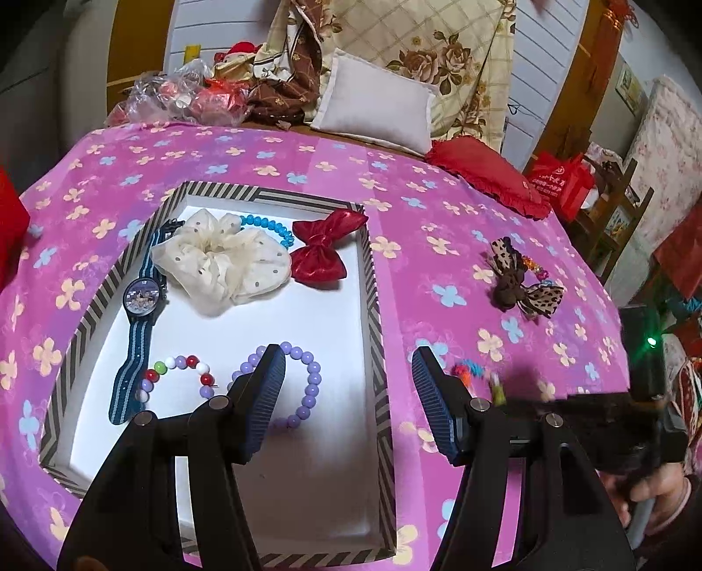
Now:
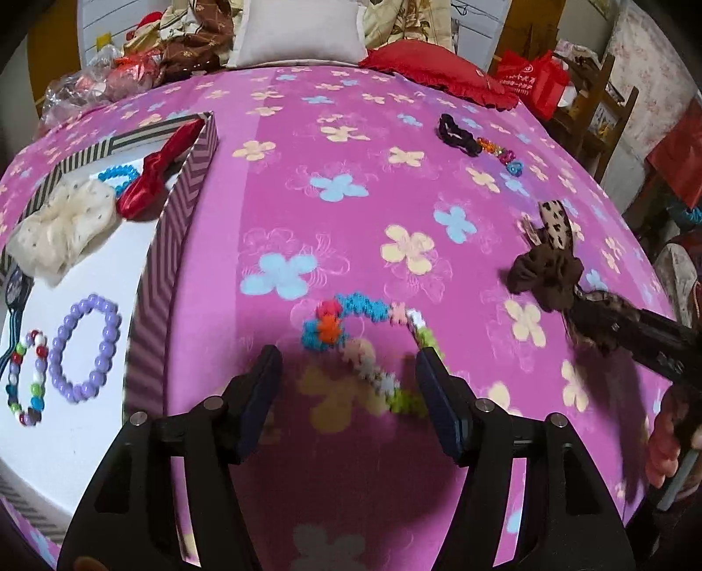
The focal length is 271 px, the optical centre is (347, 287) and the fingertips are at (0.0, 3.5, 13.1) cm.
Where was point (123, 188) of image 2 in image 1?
[286, 248]
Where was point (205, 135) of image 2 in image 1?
[362, 228]
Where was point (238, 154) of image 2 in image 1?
[375, 248]
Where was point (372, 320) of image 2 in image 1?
[475, 377]
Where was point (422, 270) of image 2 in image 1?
[497, 359]
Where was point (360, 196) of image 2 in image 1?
[462, 305]
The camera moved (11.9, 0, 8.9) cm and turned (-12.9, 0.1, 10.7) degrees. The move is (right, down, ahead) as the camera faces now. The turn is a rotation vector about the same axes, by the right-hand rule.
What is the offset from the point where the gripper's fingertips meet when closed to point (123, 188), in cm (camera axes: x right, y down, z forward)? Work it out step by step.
Same point in image 1: (286, 248)
Lens distortion: too large to triangulate
Estimated depth ≈ 16.5 cm
Right of the camera ≈ -19.6 cm
Down from the camera ≈ -8.6 cm
From the fingertips = (right, down, depth) − fingertips = (-19.6, -8.6, 16.5) − (0.0, 3.5, 13.1) = (-19.6, -12.1, 3.4) cm
If I closed now, would that point be between the fingertips? no
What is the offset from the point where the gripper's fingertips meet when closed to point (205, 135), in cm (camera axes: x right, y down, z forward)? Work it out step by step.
Same point in image 1: (362, 228)
Lens distortion: too large to triangulate
Estimated depth ≈ 17.4 cm
Right of the camera ≈ -11.6 cm
Down from the camera ≈ -12.4 cm
From the fingertips = (right, down, depth) − fingertips = (-11.6, -12.4, 17.4) − (0.0, 3.5, 13.1) = (-11.6, -15.9, 4.3) cm
If I closed now, would that point be between the fingertips? no
